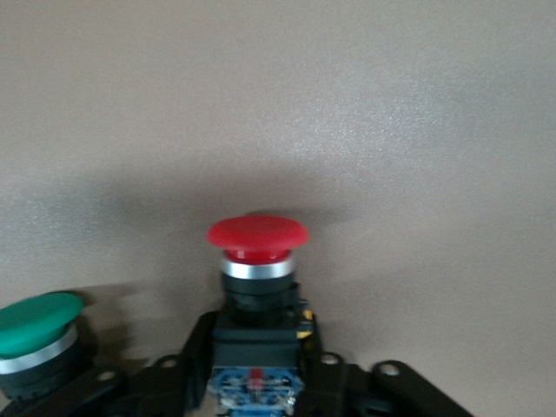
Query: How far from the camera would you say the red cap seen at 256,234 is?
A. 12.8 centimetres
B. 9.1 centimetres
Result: A.
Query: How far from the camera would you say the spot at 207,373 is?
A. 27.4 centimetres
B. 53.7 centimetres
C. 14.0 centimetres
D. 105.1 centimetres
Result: C.
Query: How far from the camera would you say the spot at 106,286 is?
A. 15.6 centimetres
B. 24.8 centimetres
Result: A.
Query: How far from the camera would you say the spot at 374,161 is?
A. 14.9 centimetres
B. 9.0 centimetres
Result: A.
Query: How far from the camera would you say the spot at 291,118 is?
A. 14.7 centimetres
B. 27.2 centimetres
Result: A.
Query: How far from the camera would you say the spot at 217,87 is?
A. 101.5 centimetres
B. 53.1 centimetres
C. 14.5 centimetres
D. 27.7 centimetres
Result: C.
